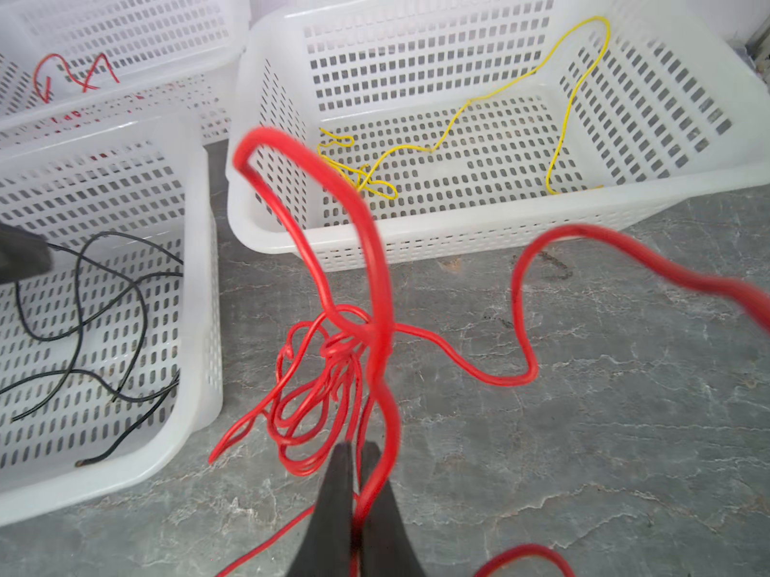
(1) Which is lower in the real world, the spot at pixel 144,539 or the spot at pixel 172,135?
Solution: The spot at pixel 144,539
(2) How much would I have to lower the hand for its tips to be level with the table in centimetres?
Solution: 15.8 cm
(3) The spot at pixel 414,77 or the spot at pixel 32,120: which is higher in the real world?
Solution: The spot at pixel 32,120
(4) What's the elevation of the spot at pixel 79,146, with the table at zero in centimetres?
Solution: 9.8 cm
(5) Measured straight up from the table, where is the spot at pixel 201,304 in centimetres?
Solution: 10.5 cm
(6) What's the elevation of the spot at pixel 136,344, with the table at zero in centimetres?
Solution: 0.0 cm
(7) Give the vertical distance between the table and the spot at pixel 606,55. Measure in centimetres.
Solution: 6.1 cm
